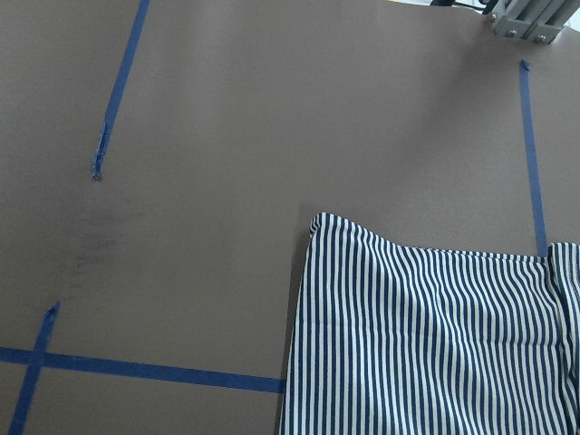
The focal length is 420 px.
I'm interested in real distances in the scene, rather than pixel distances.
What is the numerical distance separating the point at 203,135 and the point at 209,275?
0.129 metres

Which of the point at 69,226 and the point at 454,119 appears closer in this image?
the point at 69,226

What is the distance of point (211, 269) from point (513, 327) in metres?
0.248

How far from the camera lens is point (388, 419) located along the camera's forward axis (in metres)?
0.307

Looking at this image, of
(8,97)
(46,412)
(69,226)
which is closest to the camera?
(46,412)

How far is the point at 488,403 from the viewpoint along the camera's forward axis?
12.64 inches

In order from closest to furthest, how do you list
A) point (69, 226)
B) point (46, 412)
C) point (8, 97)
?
point (46, 412)
point (69, 226)
point (8, 97)

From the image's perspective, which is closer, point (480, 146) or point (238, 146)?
point (238, 146)

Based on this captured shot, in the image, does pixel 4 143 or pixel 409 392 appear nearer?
pixel 409 392

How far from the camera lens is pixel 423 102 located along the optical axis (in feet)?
1.366

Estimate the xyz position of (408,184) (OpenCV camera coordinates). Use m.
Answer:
(0.107, -0.032, 0.383)

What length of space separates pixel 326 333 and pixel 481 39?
356 mm

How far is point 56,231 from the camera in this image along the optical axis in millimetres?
336

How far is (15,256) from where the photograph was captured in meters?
0.327

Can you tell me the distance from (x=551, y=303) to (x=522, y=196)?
0.328ft

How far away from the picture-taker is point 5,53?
38.9 centimetres

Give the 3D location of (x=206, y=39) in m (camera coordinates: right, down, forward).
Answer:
(-0.083, -0.178, 0.416)

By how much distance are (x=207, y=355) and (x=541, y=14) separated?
0.457 m

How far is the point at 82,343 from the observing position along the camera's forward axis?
310mm

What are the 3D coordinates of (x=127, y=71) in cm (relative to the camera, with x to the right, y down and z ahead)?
(-15.3, -14.0, 39.4)

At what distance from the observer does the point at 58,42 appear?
0.398 meters

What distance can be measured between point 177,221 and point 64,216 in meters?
0.090

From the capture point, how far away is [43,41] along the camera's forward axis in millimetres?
397
